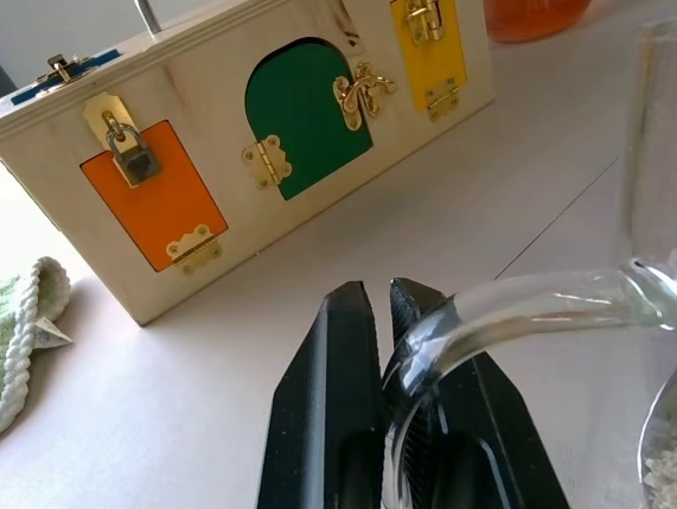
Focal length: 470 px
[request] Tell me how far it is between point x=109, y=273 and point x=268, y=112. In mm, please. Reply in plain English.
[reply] Between point x=109, y=273 and point x=268, y=112, the distance is 123 mm.
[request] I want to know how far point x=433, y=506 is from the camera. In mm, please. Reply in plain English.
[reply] The camera is separated from point x=433, y=506 by 66 mm.
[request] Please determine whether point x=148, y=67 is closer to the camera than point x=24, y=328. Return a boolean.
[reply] True
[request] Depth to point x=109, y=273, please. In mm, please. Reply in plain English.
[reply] The distance from the camera to point x=109, y=273 comes out to 247 mm.
